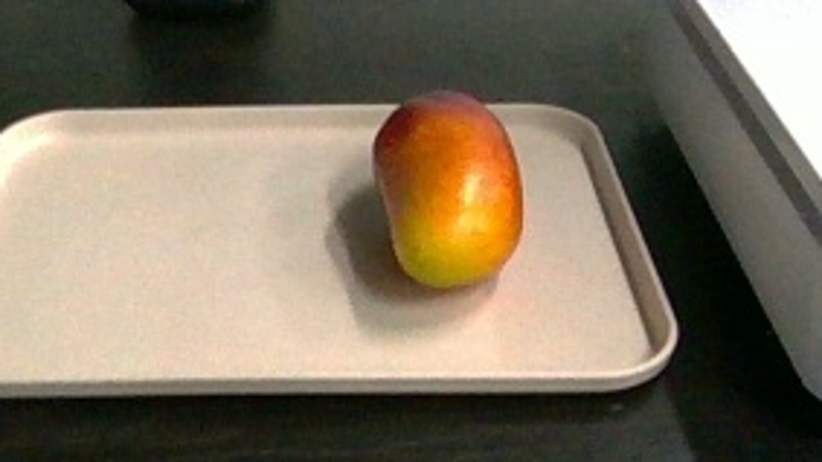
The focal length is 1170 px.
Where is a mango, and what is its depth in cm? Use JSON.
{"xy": [445, 164], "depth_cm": 46.8}
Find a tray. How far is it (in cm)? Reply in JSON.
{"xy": [155, 251], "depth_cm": 51.4}
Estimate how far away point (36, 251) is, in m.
0.515
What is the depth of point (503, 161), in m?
0.476
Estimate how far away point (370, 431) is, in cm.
41.4
